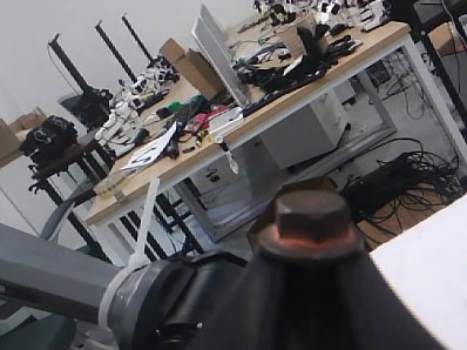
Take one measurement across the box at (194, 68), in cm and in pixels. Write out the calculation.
Actual size ≈ 28.3 cm
Edge pixels: (167, 41), (219, 92)
Apparent size = √((219 − 167)² + (92 − 41)²) = 73 px
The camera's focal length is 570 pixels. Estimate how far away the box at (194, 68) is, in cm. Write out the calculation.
Depth = focal length × actual size ÷ apparent size = 570 × 28.3 ÷ 73 = 221.0 cm
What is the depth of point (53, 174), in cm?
261.2
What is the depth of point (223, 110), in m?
2.103
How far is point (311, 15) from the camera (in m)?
2.095
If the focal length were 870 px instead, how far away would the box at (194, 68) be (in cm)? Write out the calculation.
Depth = focal length × actual size ÷ apparent size = 870 × 28.3 ÷ 73 = 337.3 cm
